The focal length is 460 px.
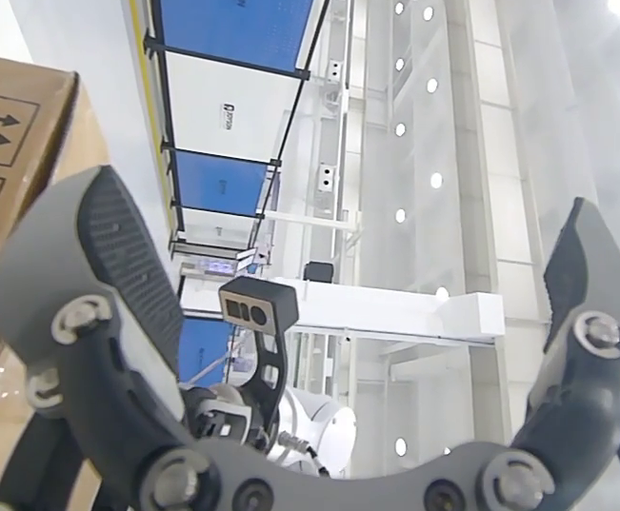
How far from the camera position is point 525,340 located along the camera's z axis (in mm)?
4666

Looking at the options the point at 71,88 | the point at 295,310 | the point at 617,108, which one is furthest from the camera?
the point at 617,108

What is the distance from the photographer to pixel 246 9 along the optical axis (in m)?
2.64

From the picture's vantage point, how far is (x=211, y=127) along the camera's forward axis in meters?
3.75

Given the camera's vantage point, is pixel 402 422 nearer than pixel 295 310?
No

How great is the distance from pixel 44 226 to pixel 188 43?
328.2 centimetres

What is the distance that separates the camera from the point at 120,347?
0.08 m

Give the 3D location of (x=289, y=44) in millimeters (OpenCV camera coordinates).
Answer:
(-146, -1416, 2907)

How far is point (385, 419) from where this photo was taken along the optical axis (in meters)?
6.32

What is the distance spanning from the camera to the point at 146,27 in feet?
9.16

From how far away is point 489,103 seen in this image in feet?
16.27

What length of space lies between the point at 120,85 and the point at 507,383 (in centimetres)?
428.2

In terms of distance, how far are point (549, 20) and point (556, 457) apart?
571.0 cm

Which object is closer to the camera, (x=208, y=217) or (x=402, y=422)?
(x=208, y=217)

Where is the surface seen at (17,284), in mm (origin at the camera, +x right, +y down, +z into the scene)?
(-52, 5, 85)

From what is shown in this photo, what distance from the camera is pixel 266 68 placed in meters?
3.12

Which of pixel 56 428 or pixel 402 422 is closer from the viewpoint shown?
pixel 56 428

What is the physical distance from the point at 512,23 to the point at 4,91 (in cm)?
604.7

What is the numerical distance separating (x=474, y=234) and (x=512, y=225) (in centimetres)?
56.7

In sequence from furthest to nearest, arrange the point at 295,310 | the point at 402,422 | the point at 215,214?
the point at 402,422
the point at 215,214
the point at 295,310

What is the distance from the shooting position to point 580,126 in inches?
167.08

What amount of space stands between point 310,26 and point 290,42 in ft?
0.72

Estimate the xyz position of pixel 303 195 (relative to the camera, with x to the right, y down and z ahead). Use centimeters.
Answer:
(-8.8, -90.4, 684.8)
